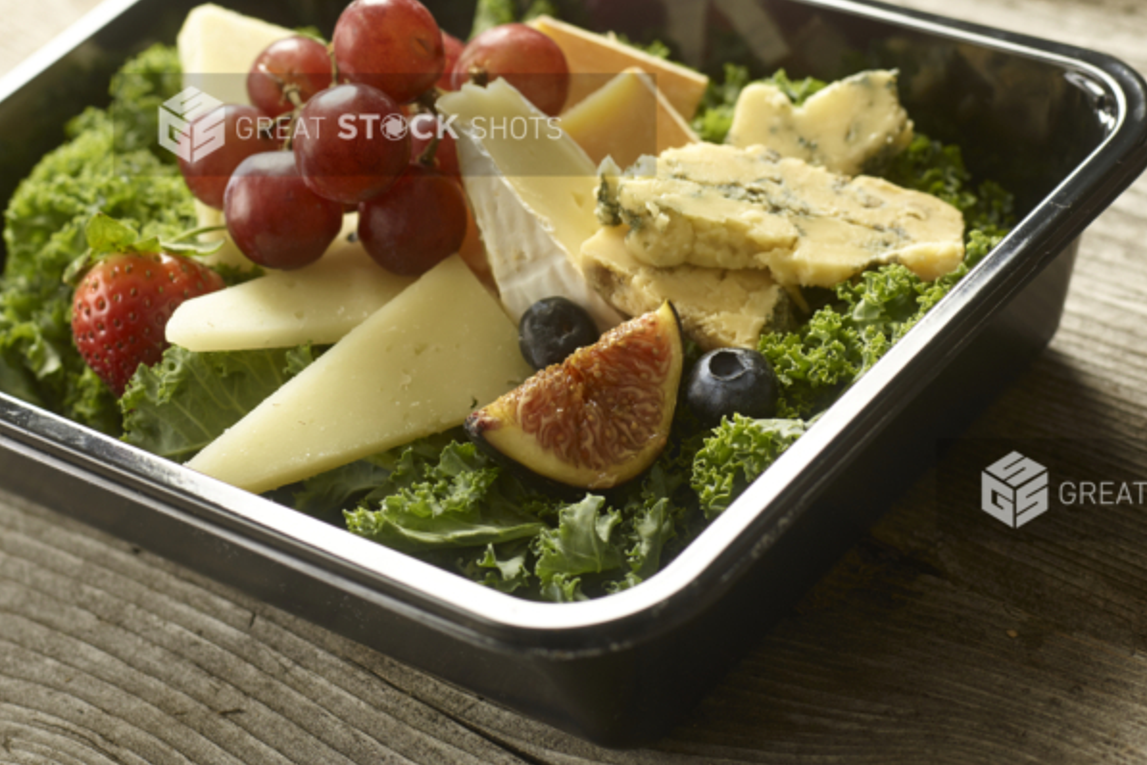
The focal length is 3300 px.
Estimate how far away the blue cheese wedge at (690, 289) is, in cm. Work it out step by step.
Edges: (580, 256), (772, 316)
Actual span ~ 3.5 cm
Span in pixels = sqrt((772 - 580)**2 + (316 - 256)**2) = 201 px
Depth = focal length * actual span / span in pixels = 3300 * 3.5 / 201 = 57.5 cm
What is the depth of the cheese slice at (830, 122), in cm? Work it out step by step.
Edges: (723, 140), (912, 121)
Actual span ~ 3.4 cm
Span in pixels = sqrt((912 - 723)**2 + (140 - 121)**2) = 190 px
Depth = focal length * actual span / span in pixels = 3300 * 3.4 / 190 = 59.1 cm
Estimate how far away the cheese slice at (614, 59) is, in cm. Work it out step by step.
Edges: (528, 20), (707, 77)
Actual span ~ 3.5 cm
Span in pixels = sqrt((707 - 528)**2 + (77 - 20)**2) = 188 px
Depth = focal length * actual span / span in pixels = 3300 * 3.5 / 188 = 61.4 cm
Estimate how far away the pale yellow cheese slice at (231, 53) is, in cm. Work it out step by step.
Edges: (184, 83), (293, 34)
Actual span ~ 2.3 cm
Span in pixels = sqrt((293 - 184)**2 + (83 - 34)**2) = 120 px
Depth = focal length * actual span / span in pixels = 3300 * 2.3 / 120 = 63.2 cm
